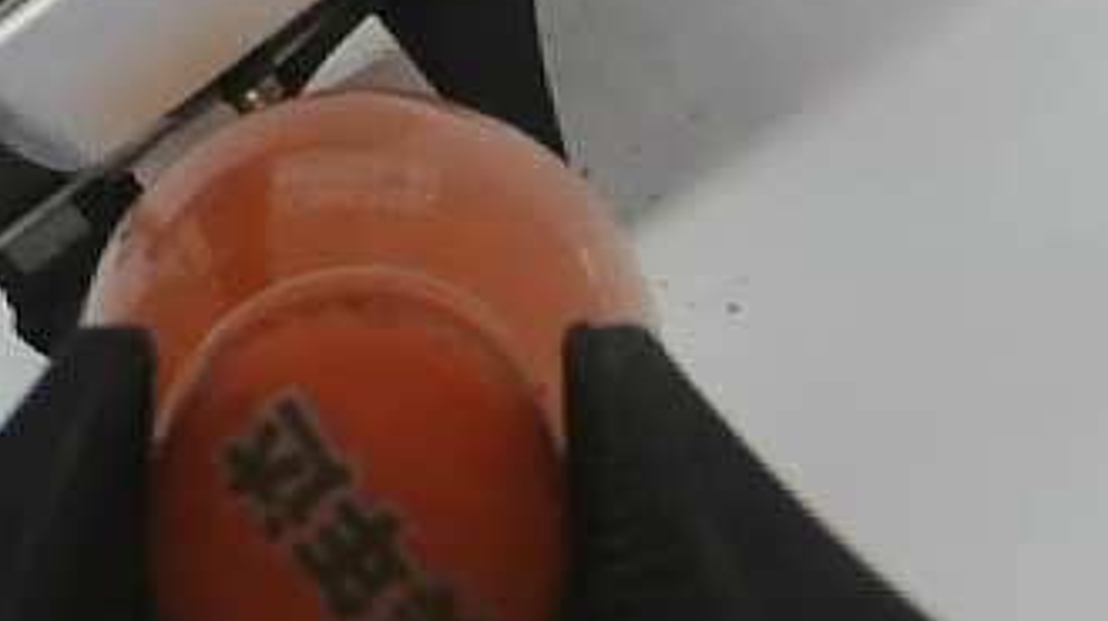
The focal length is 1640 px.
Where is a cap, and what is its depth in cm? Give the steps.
Location: (364, 575)
Opposite edges: (156, 513), (562, 513)
Span in pixels = 562 - 156 = 406 px
Real span: about 2.6 cm
Depth = focal length * real span / span in pixels = 1640 * 2.6 / 406 = 10.5 cm
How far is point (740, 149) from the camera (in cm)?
34.1
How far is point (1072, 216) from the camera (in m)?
0.338
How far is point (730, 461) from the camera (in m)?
0.096
